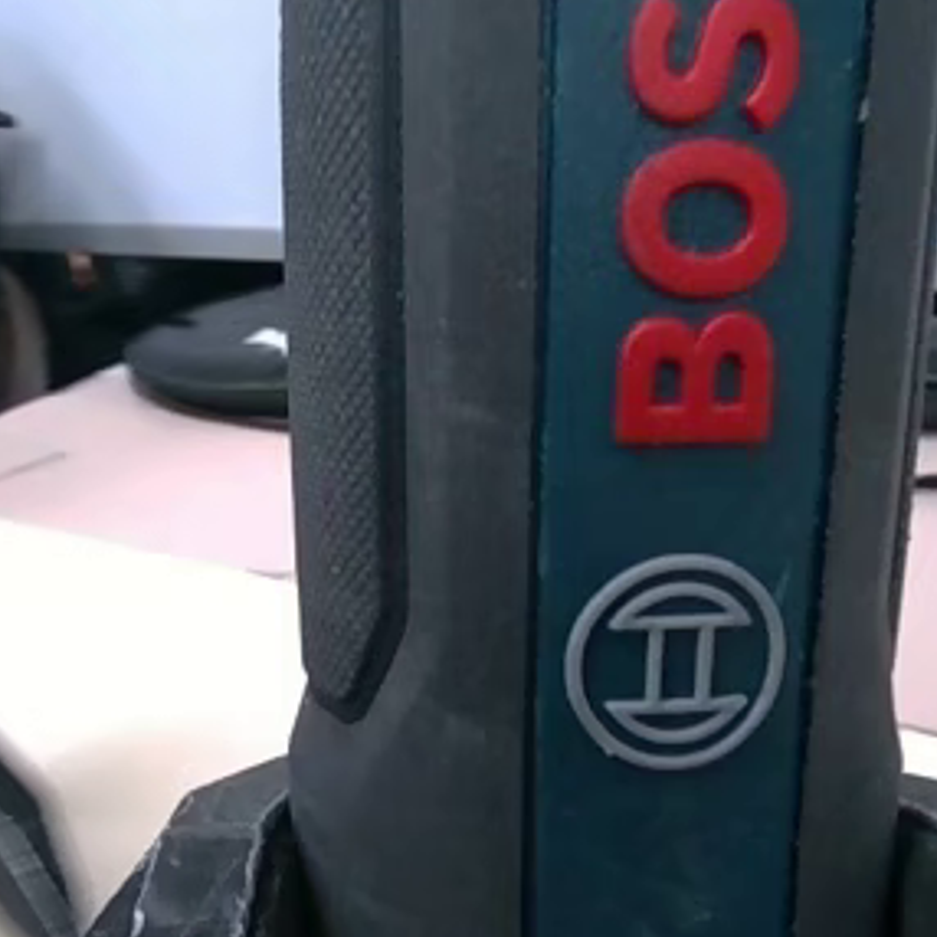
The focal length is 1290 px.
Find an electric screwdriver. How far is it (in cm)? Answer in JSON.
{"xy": [611, 126], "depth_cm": 5.9}
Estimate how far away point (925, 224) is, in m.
0.06
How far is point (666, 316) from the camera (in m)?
0.06
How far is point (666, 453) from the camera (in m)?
0.06
